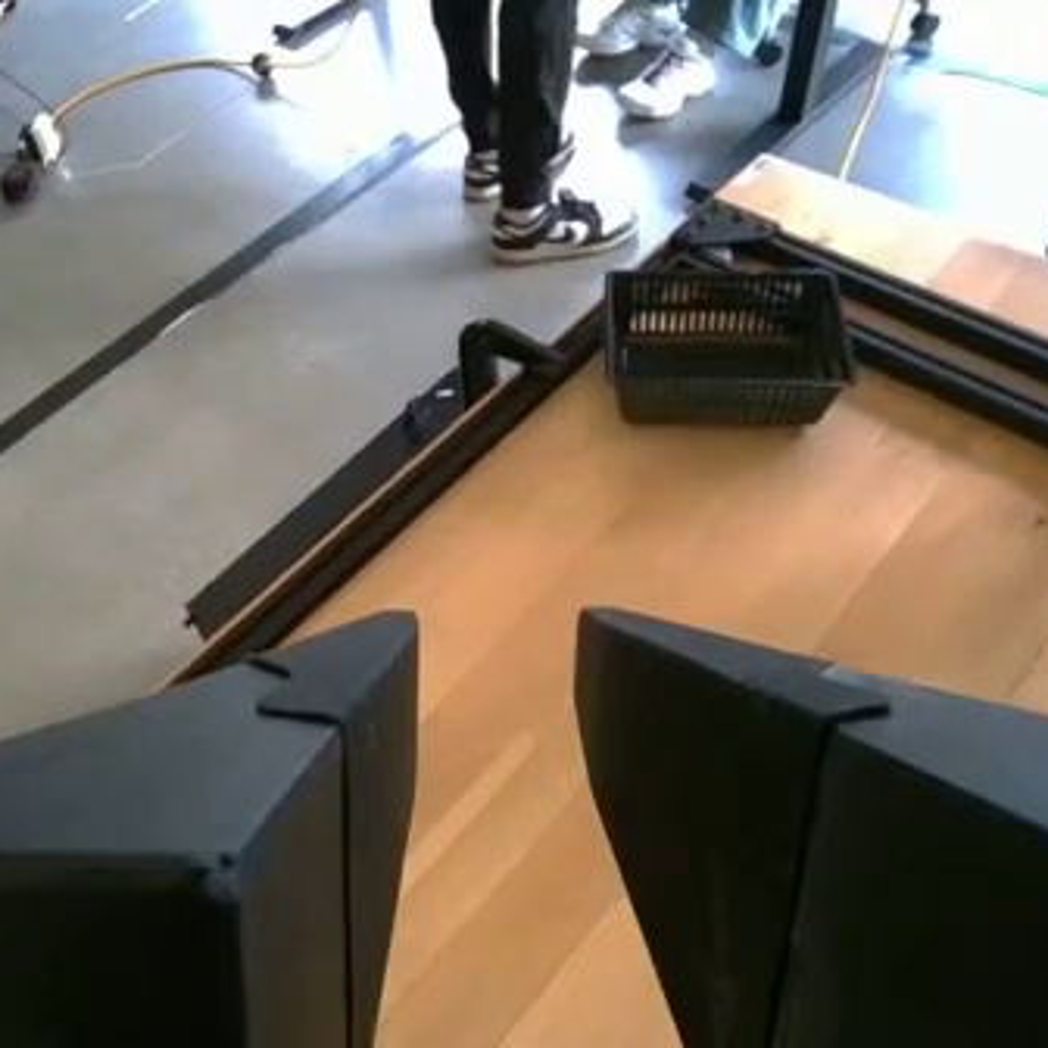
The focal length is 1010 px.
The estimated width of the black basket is 164 millimetres.
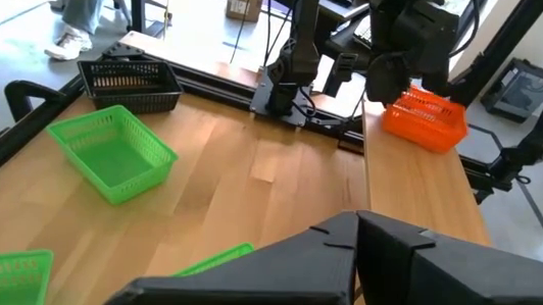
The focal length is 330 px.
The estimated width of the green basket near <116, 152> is 161 millimetres.
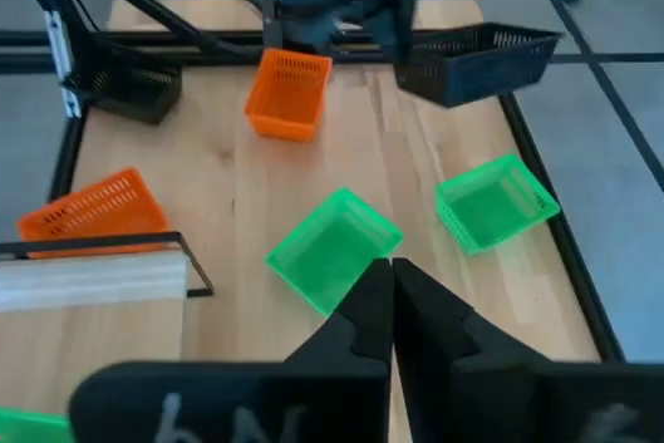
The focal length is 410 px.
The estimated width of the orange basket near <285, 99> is 127 millimetres.
